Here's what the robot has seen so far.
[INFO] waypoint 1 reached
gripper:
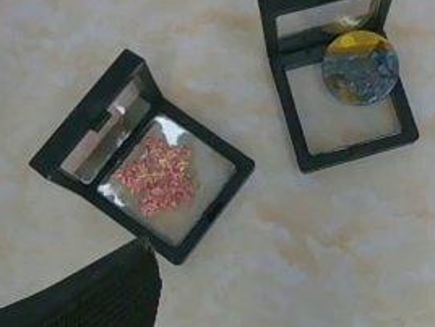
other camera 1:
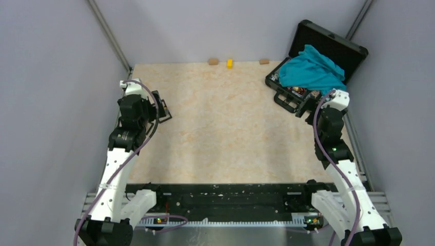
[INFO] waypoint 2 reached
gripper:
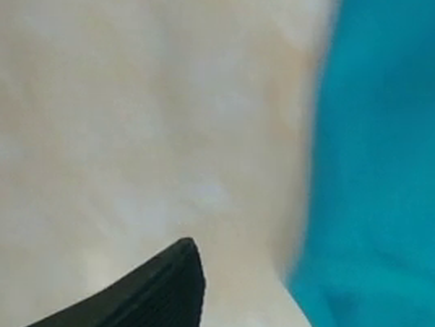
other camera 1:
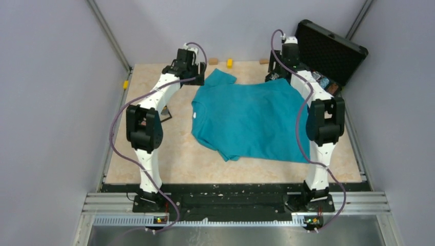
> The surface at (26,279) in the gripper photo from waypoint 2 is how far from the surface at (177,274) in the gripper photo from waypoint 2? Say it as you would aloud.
seven inches
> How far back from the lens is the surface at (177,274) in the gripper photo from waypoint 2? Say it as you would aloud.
five inches
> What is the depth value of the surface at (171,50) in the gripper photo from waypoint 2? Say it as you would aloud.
eleven inches
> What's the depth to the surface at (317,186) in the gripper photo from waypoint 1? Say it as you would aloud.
fifteen inches
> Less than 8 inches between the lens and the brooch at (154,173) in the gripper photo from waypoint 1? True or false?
false
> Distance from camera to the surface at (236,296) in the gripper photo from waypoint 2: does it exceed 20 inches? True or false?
false
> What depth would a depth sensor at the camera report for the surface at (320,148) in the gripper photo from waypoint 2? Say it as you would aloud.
eleven inches
